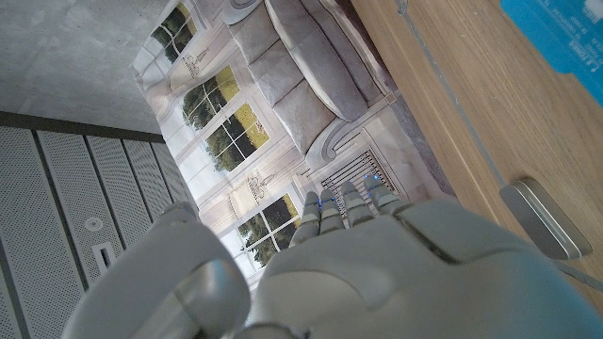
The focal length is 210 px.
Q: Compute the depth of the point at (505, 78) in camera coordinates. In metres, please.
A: 0.244
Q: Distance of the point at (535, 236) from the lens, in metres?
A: 0.303
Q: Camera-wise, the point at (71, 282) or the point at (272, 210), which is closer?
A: point at (272, 210)
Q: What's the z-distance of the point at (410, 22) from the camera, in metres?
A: 0.380
